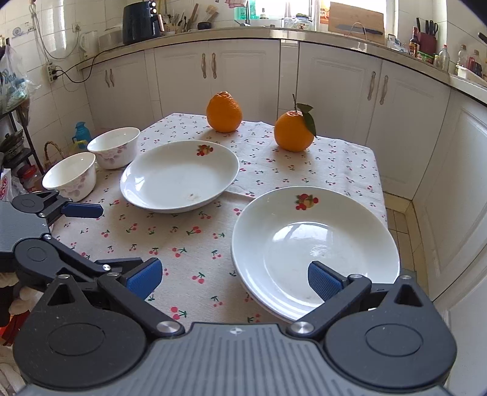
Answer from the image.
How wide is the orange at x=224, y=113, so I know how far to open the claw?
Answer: roughly 7.9 centimeters
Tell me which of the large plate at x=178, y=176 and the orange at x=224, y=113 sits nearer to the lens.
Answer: Going with the large plate.
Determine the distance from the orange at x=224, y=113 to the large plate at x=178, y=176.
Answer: roughly 19.2 centimeters
